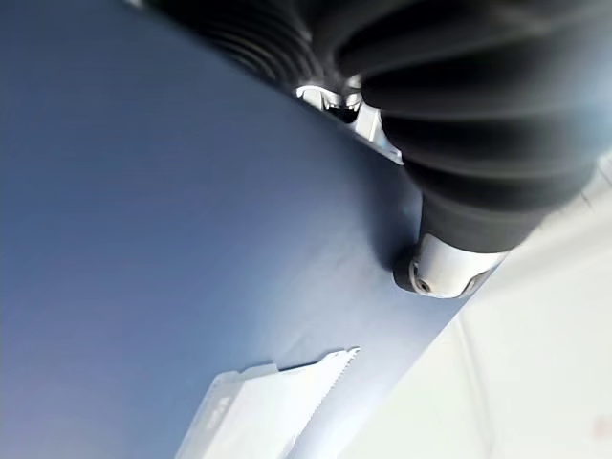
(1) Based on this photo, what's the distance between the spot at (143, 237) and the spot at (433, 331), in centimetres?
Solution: around 15.2 cm
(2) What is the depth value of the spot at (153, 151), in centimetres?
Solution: around 5.3 cm
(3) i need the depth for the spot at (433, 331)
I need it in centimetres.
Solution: around 16.6 cm
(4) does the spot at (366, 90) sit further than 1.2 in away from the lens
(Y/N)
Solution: Y
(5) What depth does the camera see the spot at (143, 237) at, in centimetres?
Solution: around 6.0 cm
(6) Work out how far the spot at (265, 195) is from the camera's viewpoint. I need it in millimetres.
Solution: around 69 mm
